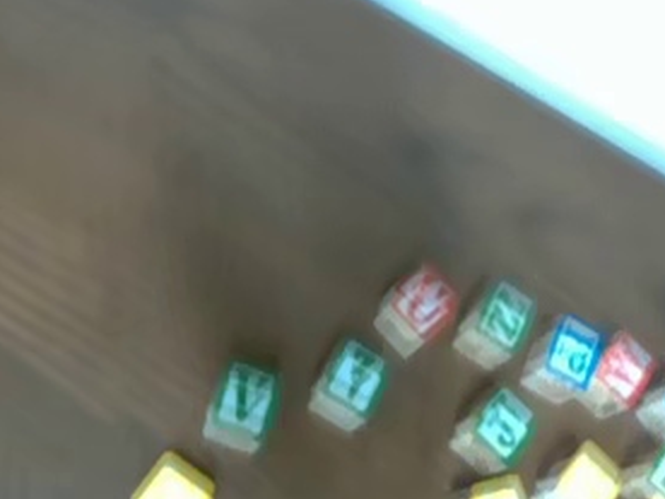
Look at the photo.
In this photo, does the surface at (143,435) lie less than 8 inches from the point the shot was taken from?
no
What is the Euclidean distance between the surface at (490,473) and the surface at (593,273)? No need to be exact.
6 inches
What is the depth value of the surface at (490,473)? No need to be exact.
18 inches
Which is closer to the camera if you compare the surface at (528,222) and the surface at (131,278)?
the surface at (131,278)
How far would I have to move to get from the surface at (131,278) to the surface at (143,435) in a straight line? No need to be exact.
4 inches
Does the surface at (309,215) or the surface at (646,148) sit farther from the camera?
the surface at (646,148)
